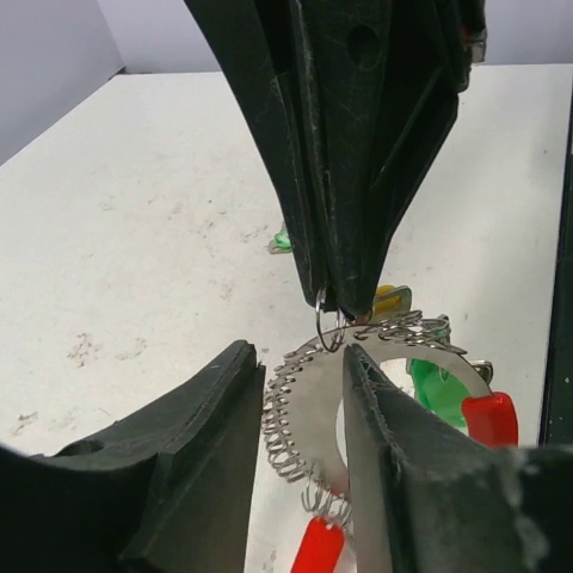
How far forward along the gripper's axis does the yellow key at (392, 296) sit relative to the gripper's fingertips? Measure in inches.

1.1

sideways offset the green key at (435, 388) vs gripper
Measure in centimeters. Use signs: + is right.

4.6

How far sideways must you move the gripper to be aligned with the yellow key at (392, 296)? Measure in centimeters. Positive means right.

3.0

